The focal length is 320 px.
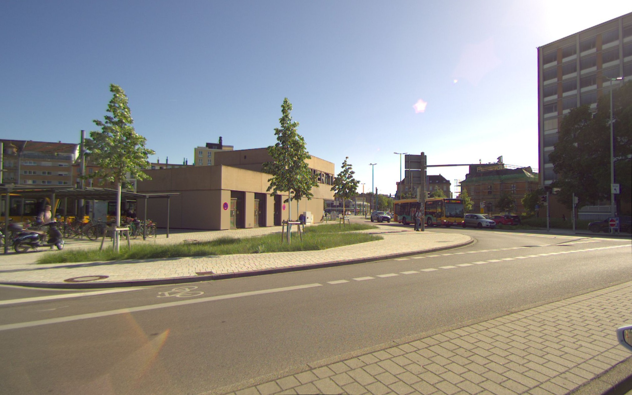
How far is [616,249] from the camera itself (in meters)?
11.6

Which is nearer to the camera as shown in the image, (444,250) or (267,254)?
(267,254)

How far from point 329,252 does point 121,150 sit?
8335 millimetres

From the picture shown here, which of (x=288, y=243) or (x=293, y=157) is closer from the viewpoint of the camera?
(x=288, y=243)

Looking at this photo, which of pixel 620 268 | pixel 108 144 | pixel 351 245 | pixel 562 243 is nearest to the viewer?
pixel 620 268

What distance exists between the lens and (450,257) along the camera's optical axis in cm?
989

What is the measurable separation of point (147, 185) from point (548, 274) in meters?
27.3

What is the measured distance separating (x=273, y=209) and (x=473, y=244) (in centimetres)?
2009

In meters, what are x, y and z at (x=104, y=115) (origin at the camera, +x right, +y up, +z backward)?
(-7.57, 2.88, -11.49)

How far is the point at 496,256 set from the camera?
9836 millimetres

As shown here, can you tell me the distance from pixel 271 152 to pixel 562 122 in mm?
48751

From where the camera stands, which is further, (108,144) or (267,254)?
(108,144)

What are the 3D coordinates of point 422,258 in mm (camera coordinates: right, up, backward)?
(3076, -1677, -9609)

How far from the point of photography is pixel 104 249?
1096 cm

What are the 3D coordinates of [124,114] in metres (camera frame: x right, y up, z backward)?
(-6.98, 2.97, -11.70)

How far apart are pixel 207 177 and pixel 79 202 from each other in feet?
30.8

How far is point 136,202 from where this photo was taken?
2694 cm

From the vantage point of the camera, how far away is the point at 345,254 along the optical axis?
1051cm

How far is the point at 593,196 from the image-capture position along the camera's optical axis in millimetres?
45021

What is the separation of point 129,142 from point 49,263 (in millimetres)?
4549

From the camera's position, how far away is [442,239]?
15300mm

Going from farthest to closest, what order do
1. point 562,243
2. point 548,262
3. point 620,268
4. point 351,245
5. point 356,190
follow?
point 356,190
point 562,243
point 351,245
point 548,262
point 620,268

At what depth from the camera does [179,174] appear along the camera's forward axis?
2498 cm
